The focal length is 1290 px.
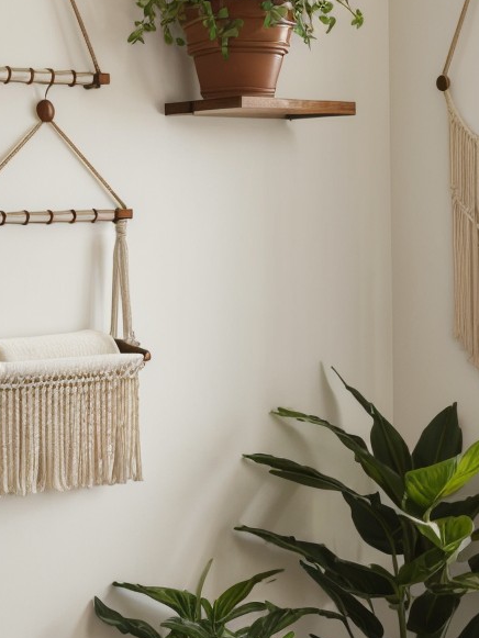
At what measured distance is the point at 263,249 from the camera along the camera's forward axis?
244 centimetres

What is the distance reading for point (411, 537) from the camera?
2.32 meters

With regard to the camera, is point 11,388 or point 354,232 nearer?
point 11,388

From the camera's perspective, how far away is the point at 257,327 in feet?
7.96

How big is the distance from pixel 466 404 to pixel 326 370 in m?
0.28

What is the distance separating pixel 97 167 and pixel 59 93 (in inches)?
5.3

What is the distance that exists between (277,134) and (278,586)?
860 millimetres

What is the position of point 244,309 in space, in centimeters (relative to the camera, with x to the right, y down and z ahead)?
(1, -2, 240)

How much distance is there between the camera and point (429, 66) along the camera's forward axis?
258 centimetres

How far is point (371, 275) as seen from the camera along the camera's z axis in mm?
2630

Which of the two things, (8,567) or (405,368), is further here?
(405,368)

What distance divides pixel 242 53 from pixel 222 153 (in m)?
0.23

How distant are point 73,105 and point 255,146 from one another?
409 millimetres

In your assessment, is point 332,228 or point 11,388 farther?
point 332,228

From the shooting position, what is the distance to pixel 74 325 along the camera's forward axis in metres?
2.15

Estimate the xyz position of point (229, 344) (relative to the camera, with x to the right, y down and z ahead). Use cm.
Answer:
(-2, 5, 238)

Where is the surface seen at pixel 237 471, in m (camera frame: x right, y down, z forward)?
(0.00, 0.28, 2.39)

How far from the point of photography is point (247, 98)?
218cm

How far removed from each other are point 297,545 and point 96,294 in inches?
22.7

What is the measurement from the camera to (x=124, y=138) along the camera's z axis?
2220mm

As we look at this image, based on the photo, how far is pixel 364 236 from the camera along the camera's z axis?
2613 mm
